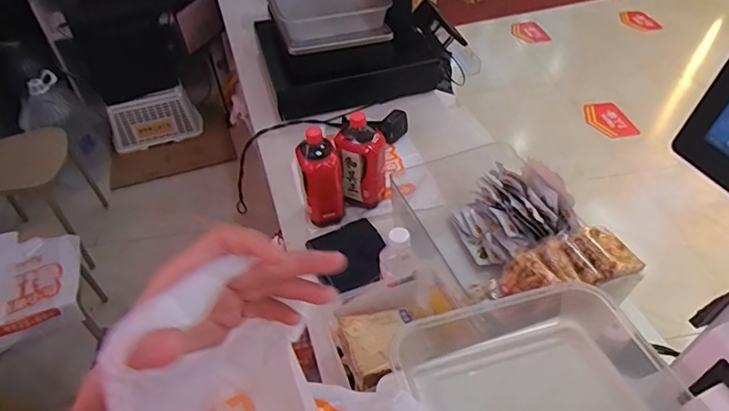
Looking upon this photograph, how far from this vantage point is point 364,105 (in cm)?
116.5

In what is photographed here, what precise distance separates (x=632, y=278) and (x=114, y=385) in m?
0.690

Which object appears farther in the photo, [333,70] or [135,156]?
[135,156]

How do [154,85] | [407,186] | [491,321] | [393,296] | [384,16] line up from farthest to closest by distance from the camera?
[154,85] → [384,16] → [407,186] → [393,296] → [491,321]

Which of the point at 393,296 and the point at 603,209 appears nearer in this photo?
the point at 393,296

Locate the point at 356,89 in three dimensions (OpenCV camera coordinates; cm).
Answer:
(-2.1, -29.1, 118.5)

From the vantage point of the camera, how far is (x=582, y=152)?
213.5cm

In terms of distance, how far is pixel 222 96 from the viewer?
7.641 ft

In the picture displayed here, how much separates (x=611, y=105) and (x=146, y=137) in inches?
88.42

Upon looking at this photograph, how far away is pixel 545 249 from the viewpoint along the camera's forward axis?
70.4cm

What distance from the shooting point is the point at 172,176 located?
7.232ft

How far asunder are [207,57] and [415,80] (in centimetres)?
136.2

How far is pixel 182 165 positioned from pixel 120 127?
0.381 m

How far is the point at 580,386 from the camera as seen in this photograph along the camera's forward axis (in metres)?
0.485

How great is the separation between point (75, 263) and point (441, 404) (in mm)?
1416

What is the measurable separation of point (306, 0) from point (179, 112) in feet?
4.397

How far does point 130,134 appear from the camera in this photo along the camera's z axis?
7.704ft

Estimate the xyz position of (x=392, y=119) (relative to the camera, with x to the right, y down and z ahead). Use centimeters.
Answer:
(6.2, -19.1, 105.2)

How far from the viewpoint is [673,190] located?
1.786 meters

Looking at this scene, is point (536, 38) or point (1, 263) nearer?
point (1, 263)

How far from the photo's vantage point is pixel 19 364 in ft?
4.403

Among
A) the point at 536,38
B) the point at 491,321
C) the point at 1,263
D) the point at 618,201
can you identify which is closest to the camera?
the point at 491,321

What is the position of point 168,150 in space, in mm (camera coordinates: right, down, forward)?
(-960, -270, 2304)
